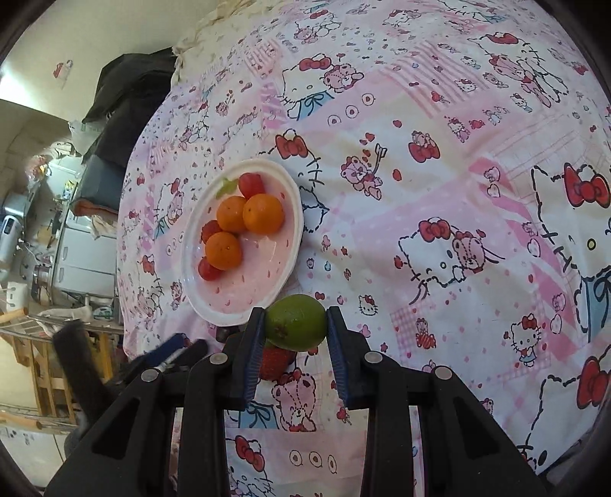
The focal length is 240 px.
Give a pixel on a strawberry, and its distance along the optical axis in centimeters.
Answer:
(276, 361), 18.9 centimeters

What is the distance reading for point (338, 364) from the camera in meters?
0.082

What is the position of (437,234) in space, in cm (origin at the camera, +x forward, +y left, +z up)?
(14.2, -9.8, 1.3)

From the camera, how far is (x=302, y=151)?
0.774 feet

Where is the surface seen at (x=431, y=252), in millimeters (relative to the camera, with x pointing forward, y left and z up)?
(141, -92, 1)

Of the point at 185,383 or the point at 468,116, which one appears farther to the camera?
the point at 468,116

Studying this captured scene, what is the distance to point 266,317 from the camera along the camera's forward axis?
0.372ft

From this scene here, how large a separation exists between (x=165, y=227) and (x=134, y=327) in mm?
218

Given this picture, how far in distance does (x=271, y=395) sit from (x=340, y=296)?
11.4 centimetres

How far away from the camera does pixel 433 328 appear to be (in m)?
0.131

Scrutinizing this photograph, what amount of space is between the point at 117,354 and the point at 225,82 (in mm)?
2216

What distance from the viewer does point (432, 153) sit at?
0.521 feet

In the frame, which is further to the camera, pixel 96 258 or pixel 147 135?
pixel 96 258

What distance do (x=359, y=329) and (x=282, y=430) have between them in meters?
0.122

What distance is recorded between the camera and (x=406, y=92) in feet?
0.545

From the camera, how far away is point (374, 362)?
7.3 cm

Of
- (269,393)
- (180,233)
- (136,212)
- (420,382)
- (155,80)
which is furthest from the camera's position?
(155,80)

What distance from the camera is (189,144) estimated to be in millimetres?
405
